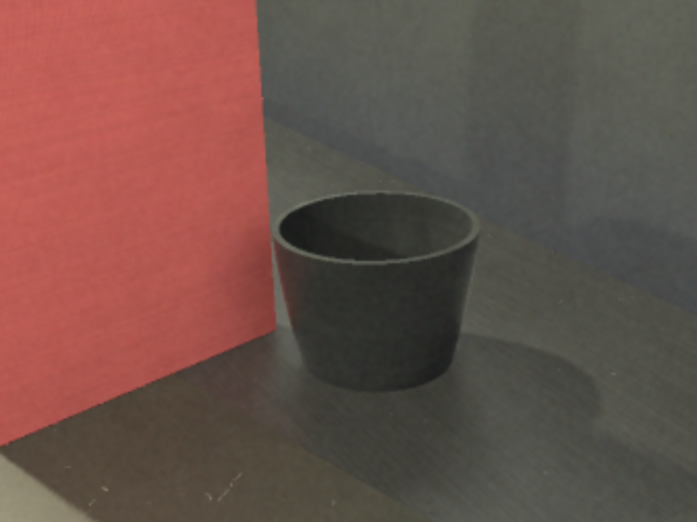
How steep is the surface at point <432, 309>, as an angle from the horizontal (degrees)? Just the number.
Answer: 81
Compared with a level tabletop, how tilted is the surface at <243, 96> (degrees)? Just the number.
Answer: 90
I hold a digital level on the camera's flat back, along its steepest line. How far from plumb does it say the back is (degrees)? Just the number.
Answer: 23
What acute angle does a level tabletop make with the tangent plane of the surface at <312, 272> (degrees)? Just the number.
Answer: 85
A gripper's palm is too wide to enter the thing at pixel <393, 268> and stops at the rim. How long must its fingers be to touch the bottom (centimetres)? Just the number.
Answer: 4.5
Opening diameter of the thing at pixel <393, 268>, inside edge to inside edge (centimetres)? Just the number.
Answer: 6.4
